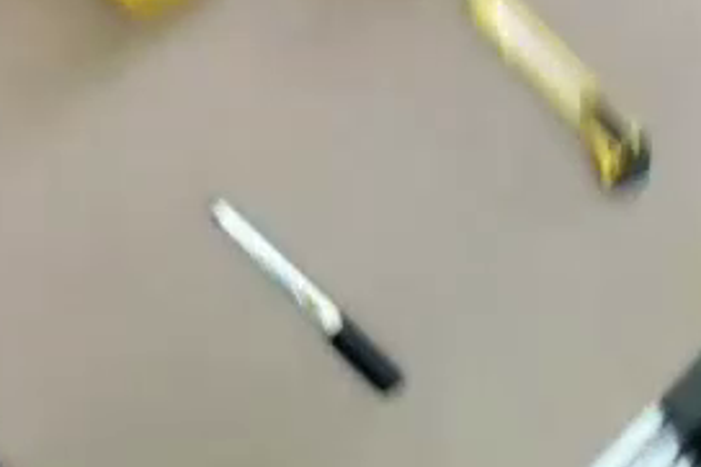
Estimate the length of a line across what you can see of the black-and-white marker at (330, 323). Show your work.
Actual size ≈ 13.8 cm
Endpoints: (214, 206), (398, 391)
Size in the image = sqrt((398 - 214)^2 + (391 - 206)^2) = 261 px
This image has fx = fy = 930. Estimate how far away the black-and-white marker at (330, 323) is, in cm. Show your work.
Distance from the camera = focal length * actual size / size in the image = 930 * 13.8 / 261 = 49.2 cm
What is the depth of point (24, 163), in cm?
46.9
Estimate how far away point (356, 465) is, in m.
0.507
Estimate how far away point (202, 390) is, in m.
0.492
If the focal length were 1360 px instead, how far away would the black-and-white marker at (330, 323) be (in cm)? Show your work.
Distance from the camera = focal length * actual size / size in the image = 1360 * 13.8 / 261 = 71.9 cm
